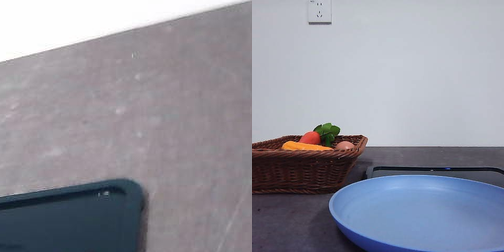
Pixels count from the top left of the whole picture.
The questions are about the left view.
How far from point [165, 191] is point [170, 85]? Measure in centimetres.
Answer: roughly 18.9 cm
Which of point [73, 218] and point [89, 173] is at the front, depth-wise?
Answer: point [73, 218]
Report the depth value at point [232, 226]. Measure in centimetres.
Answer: roughly 29.5 cm
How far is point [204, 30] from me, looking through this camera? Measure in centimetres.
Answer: roughly 62.5 cm
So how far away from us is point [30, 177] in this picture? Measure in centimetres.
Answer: roughly 40.7 cm
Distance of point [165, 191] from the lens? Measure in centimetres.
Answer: roughly 34.4 cm
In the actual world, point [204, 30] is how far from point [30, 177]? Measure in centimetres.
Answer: roughly 33.9 cm
